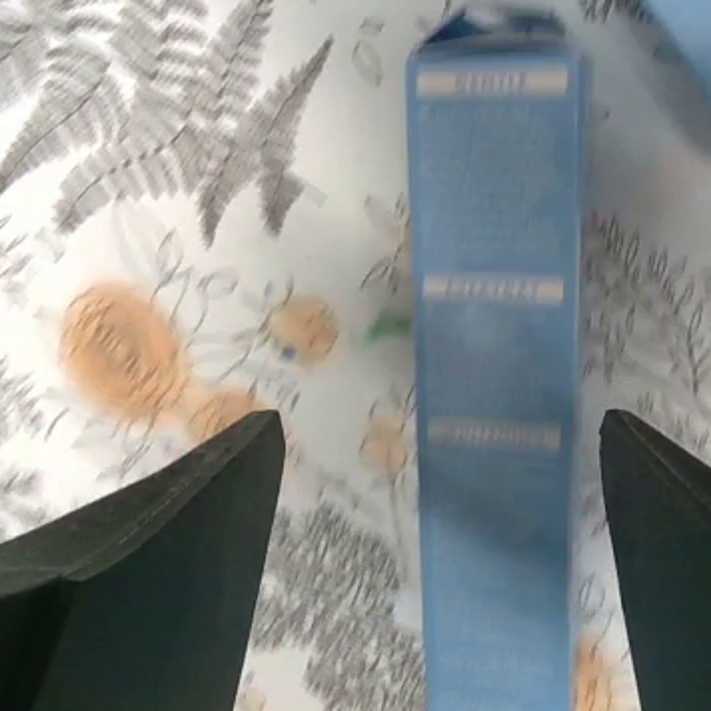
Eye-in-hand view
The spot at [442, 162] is 4 centimeters above the table.
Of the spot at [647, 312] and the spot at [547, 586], the spot at [647, 312] is lower.
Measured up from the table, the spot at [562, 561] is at 4 centimeters.
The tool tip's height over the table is 5 centimeters.
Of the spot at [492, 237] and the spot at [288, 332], the spot at [492, 237] is higher.
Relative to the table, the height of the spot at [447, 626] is 4 centimeters.
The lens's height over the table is 18 centimeters.
